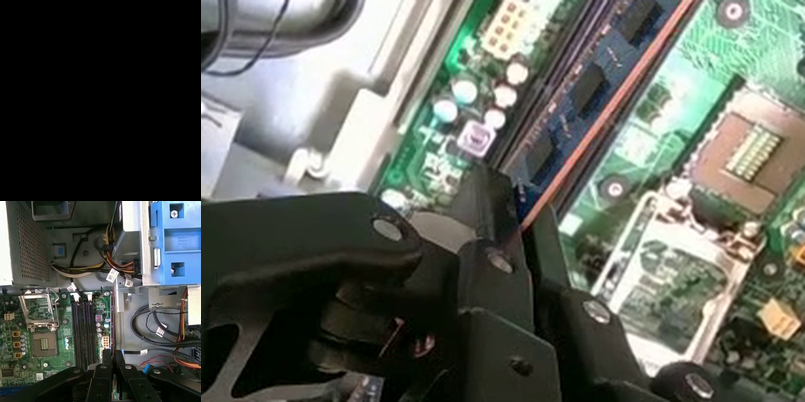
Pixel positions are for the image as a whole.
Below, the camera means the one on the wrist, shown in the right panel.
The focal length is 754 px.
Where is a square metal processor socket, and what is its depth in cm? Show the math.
Position in the image: (751, 147)
Opposite edges: (728, 197), (785, 107)
Apparent size = sqrt((785 - 728)**2 + (197 - 107)**2) = 107 px
Physical size ~ 3.8 cm
Distance from the camera = focal length * physical size / apparent size = 754 * 3.8 / 107 = 26.8 cm
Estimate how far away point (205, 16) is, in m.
0.27
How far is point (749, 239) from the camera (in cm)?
29.4
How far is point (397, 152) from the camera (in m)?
0.28
